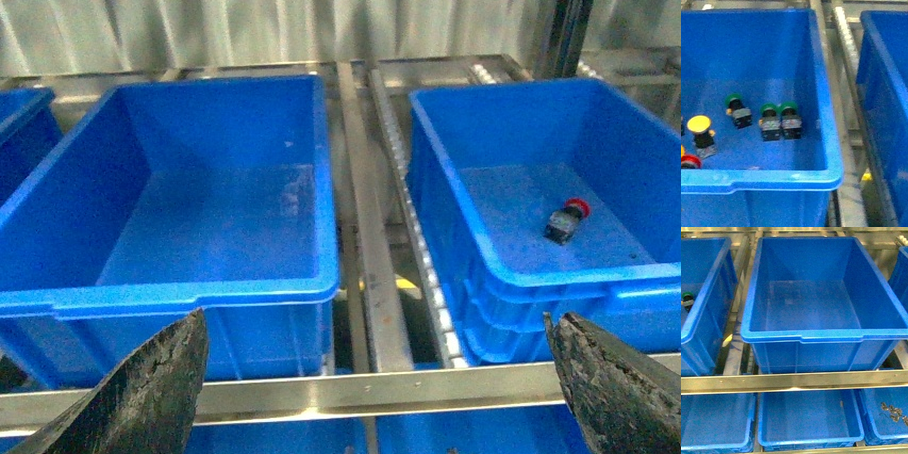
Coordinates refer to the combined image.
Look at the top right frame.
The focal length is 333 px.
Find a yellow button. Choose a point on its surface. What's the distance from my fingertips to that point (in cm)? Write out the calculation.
Where the fingertips would meet: pixel (806, 210), depth ≈ 10.2 cm
Yellow button: pixel (701, 125), depth ≈ 60.2 cm
Ahead = object depth - fingertip depth = 60.2 - 10.2 = 50.0 cm
Right of the fingertips ≈ -14.7 cm
Down from the fingertips ≈ -4.8 cm
Distance = sqrt(ahead^2 + right^2 + down^2) = sqrt(50.0^2 + (-14.7)^2 + (-4.8)^2) = 52.3 cm
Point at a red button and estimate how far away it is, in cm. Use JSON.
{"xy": [688, 161], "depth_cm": 56.6}
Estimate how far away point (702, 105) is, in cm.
75.0
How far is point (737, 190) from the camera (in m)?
0.396
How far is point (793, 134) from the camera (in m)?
0.652
